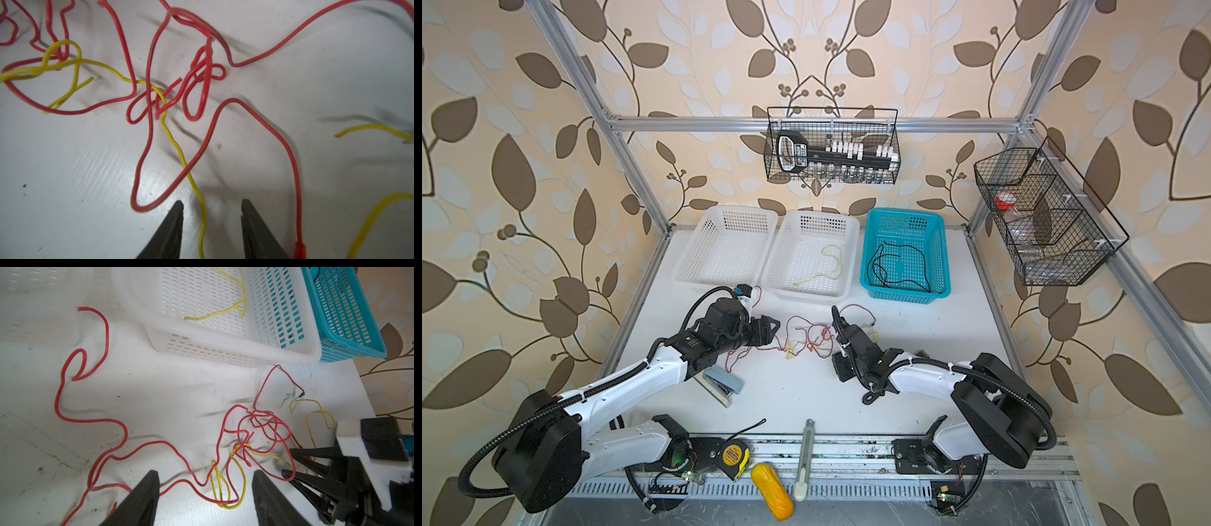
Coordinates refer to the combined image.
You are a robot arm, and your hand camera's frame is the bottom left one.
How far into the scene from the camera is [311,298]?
9.92 inches

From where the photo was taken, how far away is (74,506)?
0.468 feet

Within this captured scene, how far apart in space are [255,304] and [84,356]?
0.312m

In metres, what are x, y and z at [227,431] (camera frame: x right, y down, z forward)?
(0.034, 0.053, 0.233)

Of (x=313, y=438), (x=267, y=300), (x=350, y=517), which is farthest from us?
(x=313, y=438)

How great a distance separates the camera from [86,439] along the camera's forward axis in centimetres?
15.9

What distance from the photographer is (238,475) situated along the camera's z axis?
0.223 metres

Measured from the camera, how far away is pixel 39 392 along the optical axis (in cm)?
15.2

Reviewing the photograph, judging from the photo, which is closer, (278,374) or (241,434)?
(241,434)

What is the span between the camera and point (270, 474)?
24.6 cm

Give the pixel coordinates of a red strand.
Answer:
[179,480]

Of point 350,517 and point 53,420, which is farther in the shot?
point 350,517

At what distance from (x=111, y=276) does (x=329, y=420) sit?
47.2cm

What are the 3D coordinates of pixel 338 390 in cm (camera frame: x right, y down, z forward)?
(37.4, -1.5, 41.0)

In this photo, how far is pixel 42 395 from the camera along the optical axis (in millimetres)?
153

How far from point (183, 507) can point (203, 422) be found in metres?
0.105

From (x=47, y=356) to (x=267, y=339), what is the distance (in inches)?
12.59

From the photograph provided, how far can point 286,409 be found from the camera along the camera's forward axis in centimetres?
30.3
